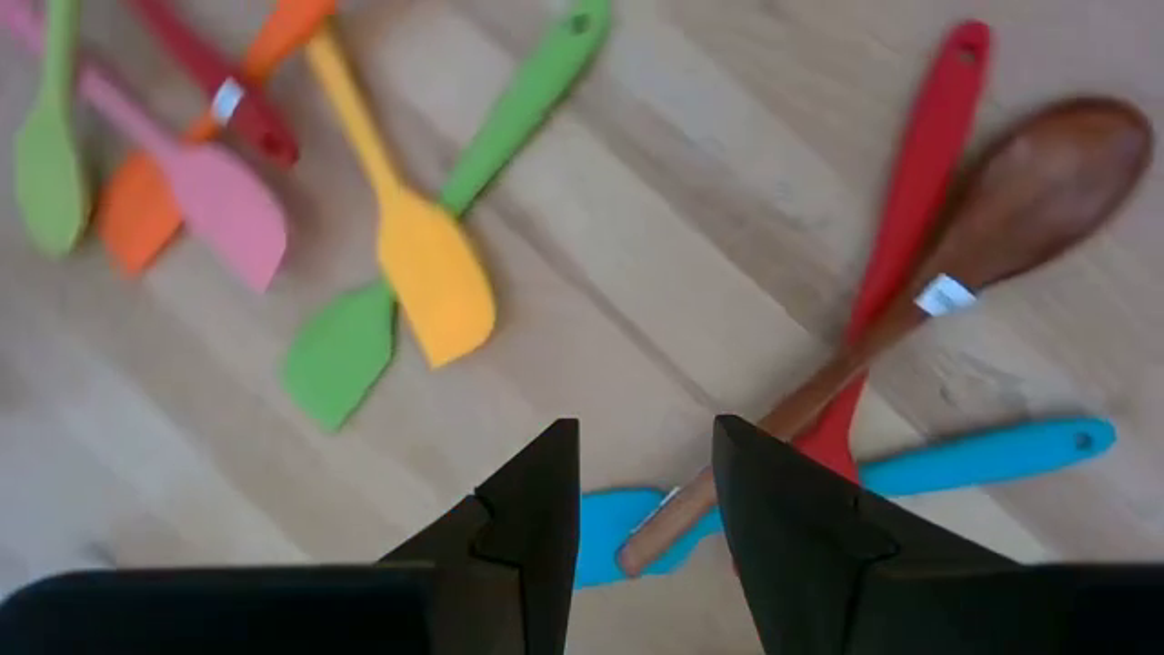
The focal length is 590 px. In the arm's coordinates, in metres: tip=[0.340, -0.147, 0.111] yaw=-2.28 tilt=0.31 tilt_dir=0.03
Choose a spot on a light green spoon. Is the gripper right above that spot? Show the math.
Light green spoon: pixel (44, 148)
Where the gripper would land: (680, 348)
Gap right in the picture ≈ -0.271 m
Gap up in the picture ≈ 0.082 m
Picture right, in the arm's axes = (cos(yaw), sin(yaw)) = (cos(-2.28), sin(-2.28)) = (-0.651, -0.759)
Picture up, in the arm's axes = (-sin(yaw), cos(yaw)) = (0.759, -0.651)
Move = gap right × picture right + gap up × picture up = -0.271 × (-0.651, -0.759) + 0.082 × (0.759, -0.651) = (0.239, 0.152) m
Target = tip + move = (0.340, -0.147) + (0.239, 0.152) = (0.579, 0.005) m
Length of the move = √(0.239² + 0.152²) = 0.283 m
Lined up (within 0.02 m)? 0.283 ≥ 0.02, so no
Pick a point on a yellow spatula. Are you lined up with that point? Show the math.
Yellow spatula: pixel (410, 230)
Where the gripper would land: (680, 348)
Gap right in the picture ≈ -0.102 m
Gap up in the picture ≈ 0.045 m
Picture right, in the arm's axes = (cos(yaw), sin(yaw)) = (cos(-2.28), sin(-2.28)) = (-0.651, -0.759)
Picture up, in the arm's axes = (-sin(yaw), cos(yaw)) = (0.759, -0.651)
Move = gap right × picture right + gap up × picture up = -0.102 × (-0.651, -0.759) + 0.045 × (0.759, -0.651) = (0.101, 0.048) m
Target = tip + move = (0.340, -0.147) + (0.101, 0.048) = (0.441, -0.099) m
Length of the move = √(0.101² + 0.048²) = 0.112 m
Lined up (within 0.02 m)? 0.112 ≥ 0.02, so no
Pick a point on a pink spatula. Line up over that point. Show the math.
Pink spatula: pixel (191, 173)
Where the gripper would land: (680, 348)
Gap right in the picture ≈ -0.194 m
Gap up in the picture ≈ 0.068 m
Picture right, in the arm's axes = (cos(yaw), sin(yaw)) = (cos(-2.28), sin(-2.28)) = (-0.651, -0.759)
Picture up, in the arm's axes = (-sin(yaw), cos(yaw)) = (0.759, -0.651)
Move = gap right × picture right + gap up × picture up = -0.194 × (-0.651, -0.759) + 0.068 × (0.759, -0.651) = (0.178, 0.103) m
Target = tip + move = (0.340, -0.147) + (0.178, 0.103) = (0.518, -0.044) m
Length of the move = √(0.178² + 0.103²) = 0.206 m
Lined up before the move (within 0.02 m)? 0.206 ≥ 0.02, so no
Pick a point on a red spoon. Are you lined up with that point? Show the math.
Red spoon: pixel (910, 217)
Where the gripper would land: (680, 348)
Gap right in the picture ≈ 0.073 m
Gap up in the picture ≈ 0.047 m
Picture right, in the arm's axes = (cos(yaw), sin(yaw)) = (cos(-2.28), sin(-2.28)) = (-0.651, -0.759)
Picture up, in the arm's axes = (-sin(yaw), cos(yaw)) = (0.759, -0.651)
Move = gap right × picture right + gap up × picture up = 0.073 × (-0.651, -0.759) + 0.047 × (0.759, -0.651) = (-0.012, -0.086) m
Target = tip + move = (0.340, -0.147) + (-0.012, -0.086) = (0.328, -0.233) m
Length of the move = √((-0.012)² + (-0.086)²) = 0.087 m
Lined up (within 0.02 m)? 0.087 ≥ 0.02, so no
